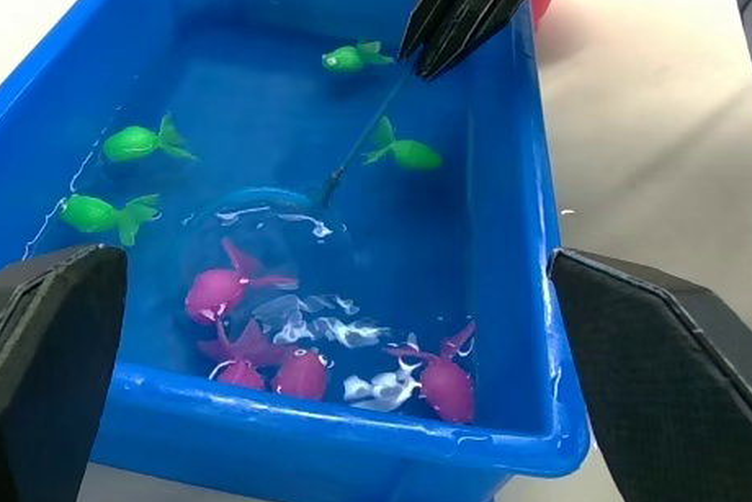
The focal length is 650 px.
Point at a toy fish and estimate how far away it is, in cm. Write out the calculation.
Pixel: (288, 365)
Edge pixels: (278, 370), (325, 376)
Size in pixels = sqrt((325 - 278)**2 + (376 - 370)**2) = 47 px
Real size ~ 1.6 cm
Distance = focal length * real size / size in pixels = 650 * 1.6 / 47 = 22.1 cm
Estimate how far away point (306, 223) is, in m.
0.266
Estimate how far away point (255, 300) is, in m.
0.236
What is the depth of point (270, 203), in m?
0.272
